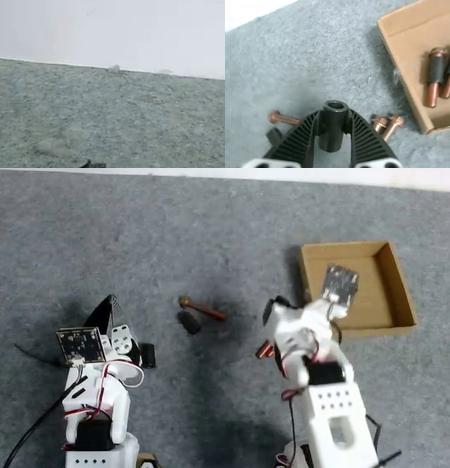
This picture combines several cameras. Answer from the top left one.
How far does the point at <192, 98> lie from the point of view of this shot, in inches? about 16.5 inches
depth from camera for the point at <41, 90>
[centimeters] about 40.8 centimeters
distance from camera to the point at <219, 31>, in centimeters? about 44.4 centimeters
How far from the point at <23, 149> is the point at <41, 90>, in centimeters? about 10.1 centimeters
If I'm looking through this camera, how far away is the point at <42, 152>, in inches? about 12.5 inches
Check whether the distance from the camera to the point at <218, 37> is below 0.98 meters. yes
